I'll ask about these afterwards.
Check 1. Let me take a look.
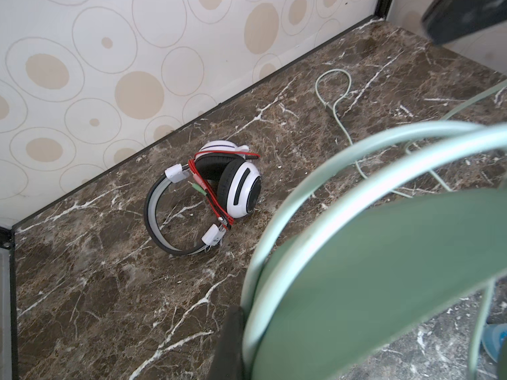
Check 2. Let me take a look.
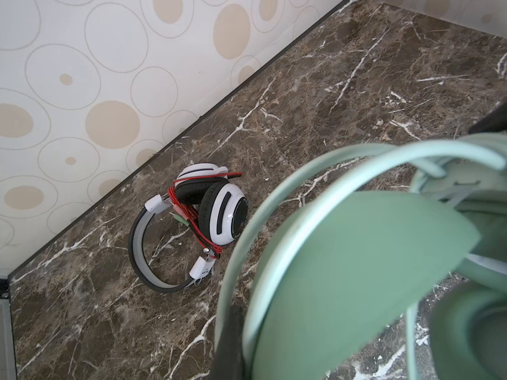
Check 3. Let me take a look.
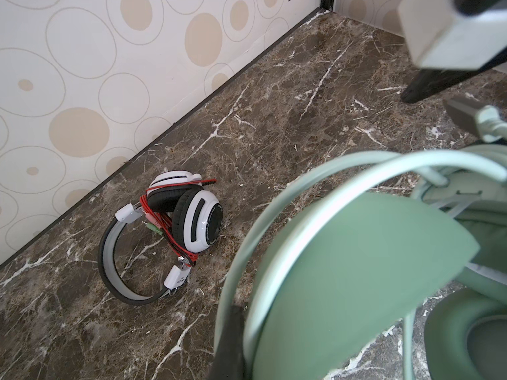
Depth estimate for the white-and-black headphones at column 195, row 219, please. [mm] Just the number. 334
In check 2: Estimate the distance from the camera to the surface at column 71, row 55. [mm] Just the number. 369
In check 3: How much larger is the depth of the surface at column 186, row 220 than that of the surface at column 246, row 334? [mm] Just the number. 257
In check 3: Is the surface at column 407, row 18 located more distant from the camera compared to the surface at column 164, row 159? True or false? false
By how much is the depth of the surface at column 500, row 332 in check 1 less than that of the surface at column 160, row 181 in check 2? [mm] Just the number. 206
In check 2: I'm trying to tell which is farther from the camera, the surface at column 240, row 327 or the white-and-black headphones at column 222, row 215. white-and-black headphones at column 222, row 215
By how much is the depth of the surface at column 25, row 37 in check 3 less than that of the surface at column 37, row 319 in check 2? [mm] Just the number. 101
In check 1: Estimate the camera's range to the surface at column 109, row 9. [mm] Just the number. 380
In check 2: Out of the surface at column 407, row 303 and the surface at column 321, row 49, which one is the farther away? surface at column 321, row 49
